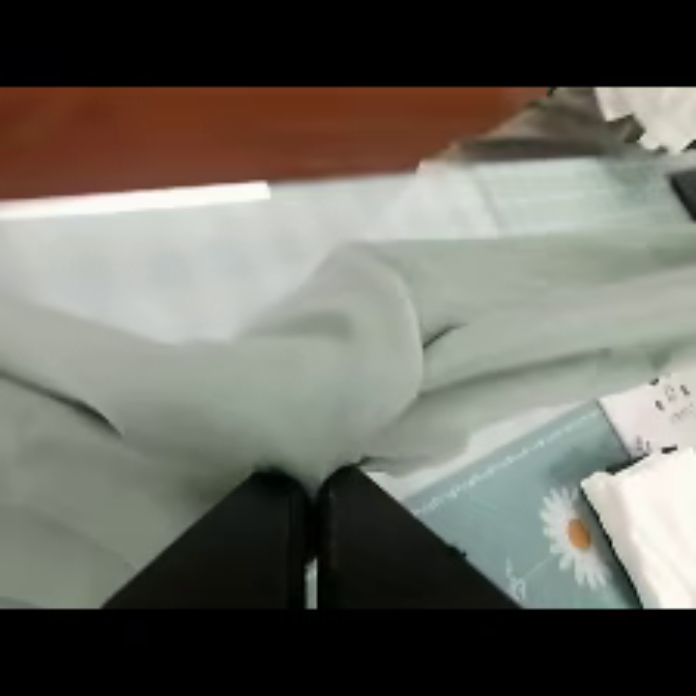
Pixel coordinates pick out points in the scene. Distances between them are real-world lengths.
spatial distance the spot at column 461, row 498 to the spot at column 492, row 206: 0.482 m
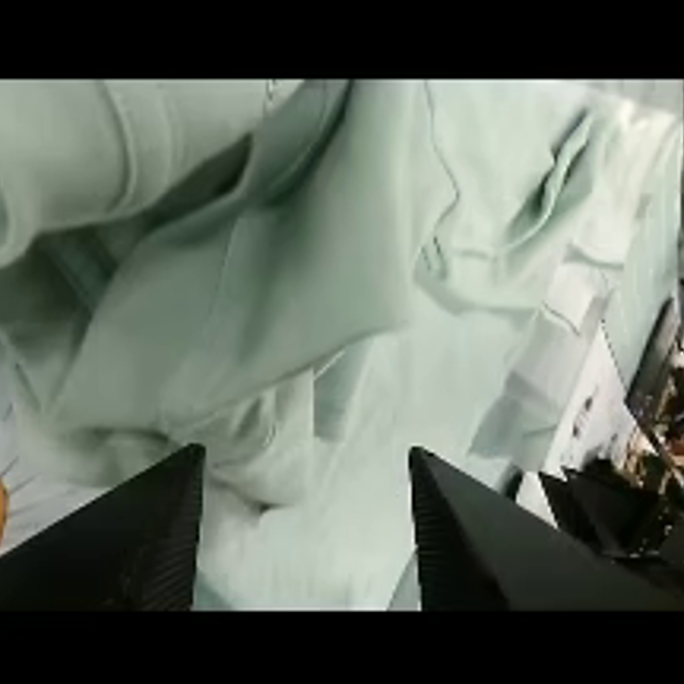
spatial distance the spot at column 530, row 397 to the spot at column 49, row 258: 0.579 m
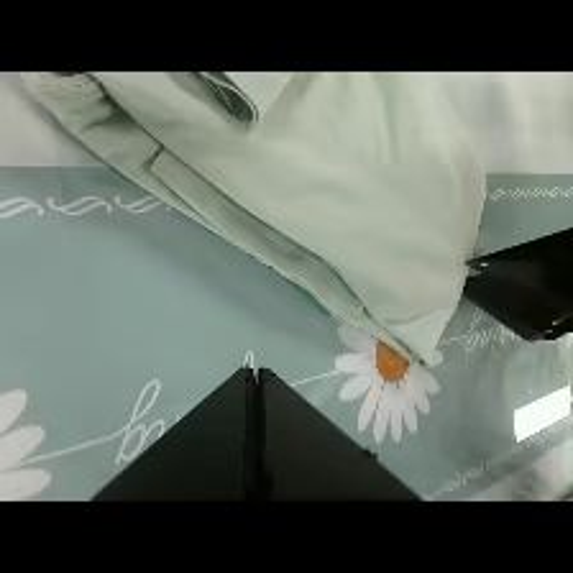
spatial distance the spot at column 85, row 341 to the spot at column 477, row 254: 0.354 m
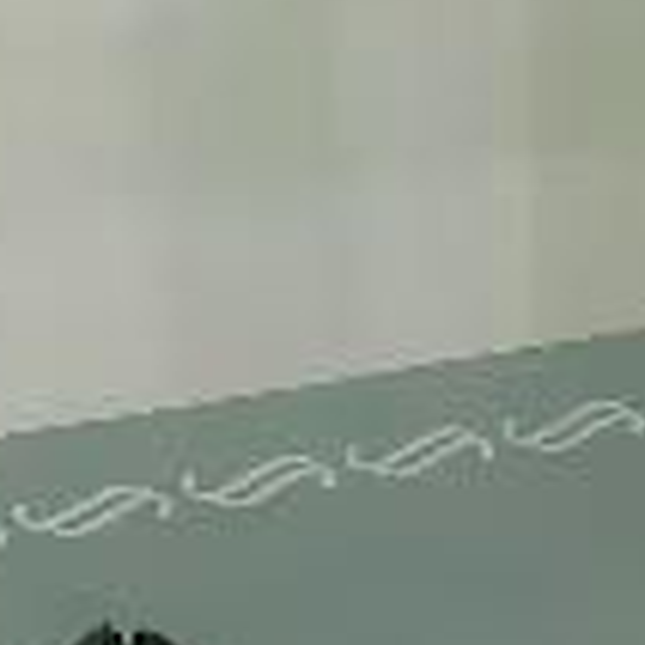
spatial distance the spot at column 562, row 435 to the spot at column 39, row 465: 0.113 m
